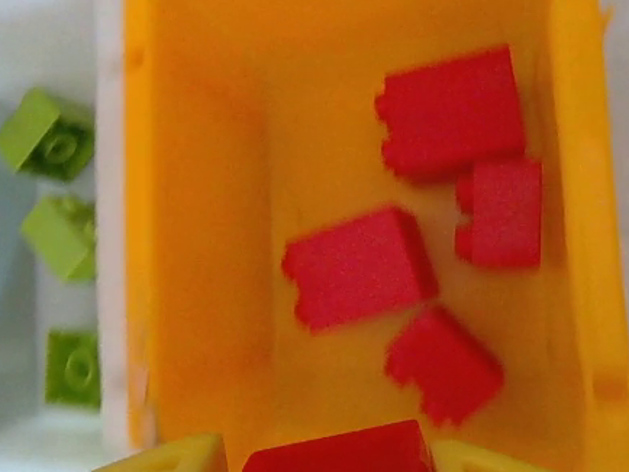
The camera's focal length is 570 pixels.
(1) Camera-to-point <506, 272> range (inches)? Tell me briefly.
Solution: Depth: 7.6 inches.
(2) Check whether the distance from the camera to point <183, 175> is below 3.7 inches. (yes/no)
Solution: no
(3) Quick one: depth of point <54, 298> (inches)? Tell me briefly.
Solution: Estimated at 10.2 inches.
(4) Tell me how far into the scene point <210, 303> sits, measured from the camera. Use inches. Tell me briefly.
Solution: Maybe 7.0 inches.
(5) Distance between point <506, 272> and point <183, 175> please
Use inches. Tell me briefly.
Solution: Estimated: 4.4 inches.
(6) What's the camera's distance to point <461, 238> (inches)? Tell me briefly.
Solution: Around 6.8 inches.
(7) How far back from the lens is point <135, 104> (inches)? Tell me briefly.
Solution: 6.2 inches or so.
